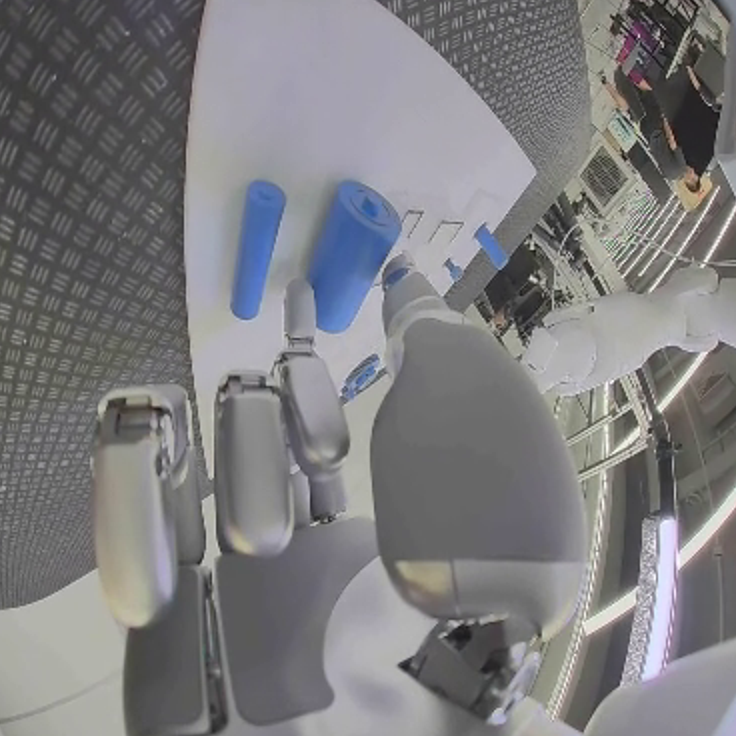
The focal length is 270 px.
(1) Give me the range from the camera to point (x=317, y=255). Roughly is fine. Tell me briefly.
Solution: 5 in from the camera.
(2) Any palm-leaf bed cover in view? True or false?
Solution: False
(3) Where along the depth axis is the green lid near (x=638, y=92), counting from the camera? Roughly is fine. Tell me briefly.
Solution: I can't answer that: there isn't a green lid in the photo.
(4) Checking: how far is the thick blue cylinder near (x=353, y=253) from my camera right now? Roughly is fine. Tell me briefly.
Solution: Close to 4 in.
